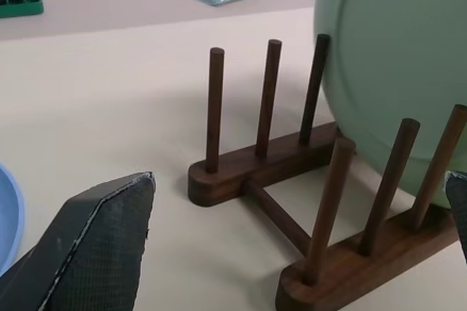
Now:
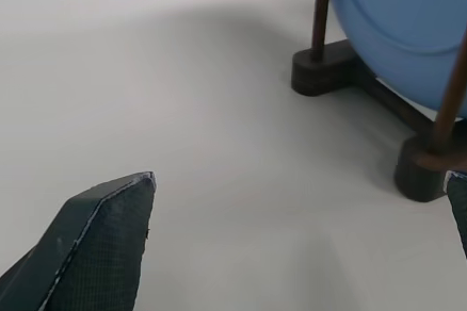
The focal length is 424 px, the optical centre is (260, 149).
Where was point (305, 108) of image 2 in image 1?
[200, 219]
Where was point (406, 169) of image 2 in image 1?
[283, 298]
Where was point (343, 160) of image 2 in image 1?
[229, 283]
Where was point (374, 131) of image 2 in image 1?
[262, 248]
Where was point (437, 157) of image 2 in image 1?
[310, 287]
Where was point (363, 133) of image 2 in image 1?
[250, 251]
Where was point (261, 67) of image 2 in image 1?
[159, 174]
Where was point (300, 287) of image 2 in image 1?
out of view
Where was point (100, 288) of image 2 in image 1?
on the gripper
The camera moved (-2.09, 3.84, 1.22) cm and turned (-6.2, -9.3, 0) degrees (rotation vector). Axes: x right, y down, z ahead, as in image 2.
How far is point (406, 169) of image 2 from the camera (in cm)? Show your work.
Same point in image 1: (283, 298)
Lens distortion: small
Corrected for the turn = (283, 298) rotated by (6.2, 9.3, 0) degrees = (351, 251)
Parallax in y = 251 − 169 = 82 px
Pixels from centre = 251 − 149 = 102 px
Depth = (focal length × move down − pixels from centre × move ahead) / parallax = (424 × 3.84 − 102 × 1.22) / 82 = (1628.16 − 124.44) / 82 = 1503.72 / 82 = 18.3 cm
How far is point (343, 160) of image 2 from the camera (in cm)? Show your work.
Same point in image 1: (229, 283)
Lens distortion: small
Corrected for the turn = (229, 283) rotated by (6.2, 9.3, 0) degrees = (298, 234)
Parallax in y = 234 − 160 = 74 px
Pixels from centre = 234 − 149 = 85 px
Depth = (focal length × move down − pixels from centre × move ahead) / parallax = (424 × 3.84 − 85 × 1.22) / 74 = (1628.16 − 103.7) / 74 = 1524.46 / 74 = 20.6 cm
